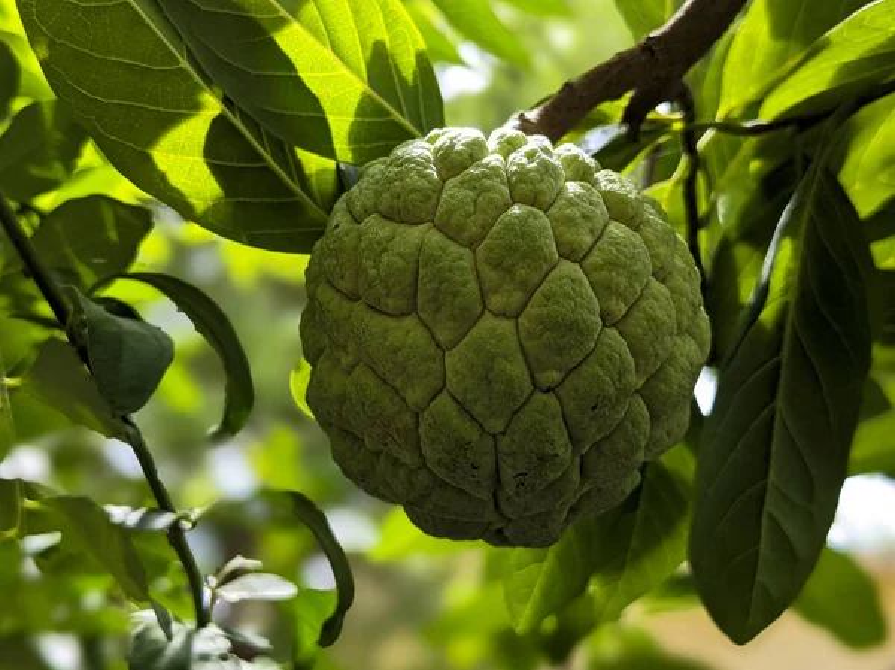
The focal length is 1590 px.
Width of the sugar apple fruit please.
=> Roughly 3.1 inches.
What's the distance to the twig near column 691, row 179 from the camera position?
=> Roughly 14.7 inches.
